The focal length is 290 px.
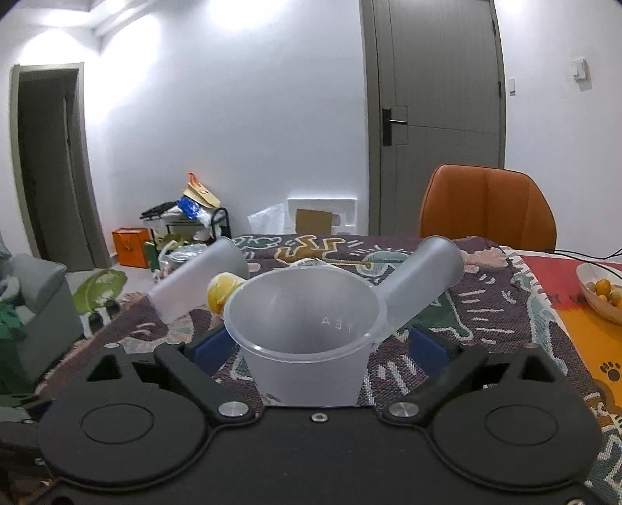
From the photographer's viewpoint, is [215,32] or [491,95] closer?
[491,95]

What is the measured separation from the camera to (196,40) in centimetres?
149.9

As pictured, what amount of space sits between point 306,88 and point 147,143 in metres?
1.337

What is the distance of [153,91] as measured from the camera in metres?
1.702

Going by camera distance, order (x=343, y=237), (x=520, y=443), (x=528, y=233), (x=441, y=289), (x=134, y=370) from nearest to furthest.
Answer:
1. (x=520, y=443)
2. (x=134, y=370)
3. (x=441, y=289)
4. (x=343, y=237)
5. (x=528, y=233)

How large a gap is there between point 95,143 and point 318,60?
2.080 m

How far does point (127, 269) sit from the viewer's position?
2209mm

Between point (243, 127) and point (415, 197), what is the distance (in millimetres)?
1188

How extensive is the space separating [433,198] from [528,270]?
38.1cm

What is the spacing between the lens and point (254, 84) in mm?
1595

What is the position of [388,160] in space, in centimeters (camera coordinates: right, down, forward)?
(41.8, -58.1, 164.0)

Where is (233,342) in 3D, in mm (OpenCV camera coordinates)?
(-40, 40, 128)

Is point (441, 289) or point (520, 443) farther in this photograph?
point (441, 289)

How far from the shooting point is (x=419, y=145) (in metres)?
1.561

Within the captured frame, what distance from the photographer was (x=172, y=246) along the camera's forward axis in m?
1.778

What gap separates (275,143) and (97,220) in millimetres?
1850

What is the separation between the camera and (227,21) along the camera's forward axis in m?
1.417

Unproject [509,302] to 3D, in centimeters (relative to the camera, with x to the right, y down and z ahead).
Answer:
(28.7, 6.8, 36.6)

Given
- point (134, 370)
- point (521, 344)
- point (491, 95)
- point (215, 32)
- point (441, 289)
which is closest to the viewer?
point (134, 370)

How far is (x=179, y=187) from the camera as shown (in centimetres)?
198.5

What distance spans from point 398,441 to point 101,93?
119.78 inches

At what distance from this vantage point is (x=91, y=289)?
75.31 inches
